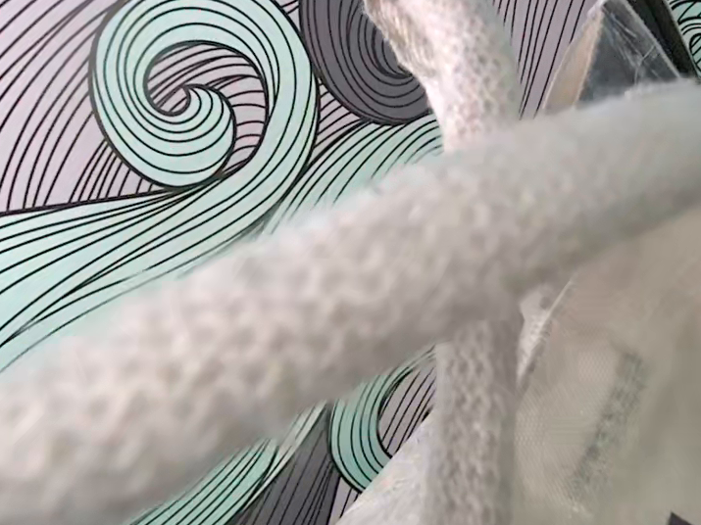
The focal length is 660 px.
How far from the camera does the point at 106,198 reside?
550 millimetres

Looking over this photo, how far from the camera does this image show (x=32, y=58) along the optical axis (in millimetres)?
511

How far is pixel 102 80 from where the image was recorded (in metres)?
0.528

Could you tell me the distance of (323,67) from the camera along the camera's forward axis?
1.888ft

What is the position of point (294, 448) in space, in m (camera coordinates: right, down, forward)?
(-0.048, 0.169, 0.655)

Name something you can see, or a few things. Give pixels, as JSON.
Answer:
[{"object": "free handle", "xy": [90, 426]}]

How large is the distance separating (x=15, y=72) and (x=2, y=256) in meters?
0.127

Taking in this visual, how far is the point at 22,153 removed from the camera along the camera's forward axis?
52.4 centimetres

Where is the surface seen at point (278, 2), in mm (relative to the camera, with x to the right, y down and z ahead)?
(-52, -197, 552)

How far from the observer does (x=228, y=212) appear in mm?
582

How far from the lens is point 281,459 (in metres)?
0.653

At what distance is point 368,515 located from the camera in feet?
1.975
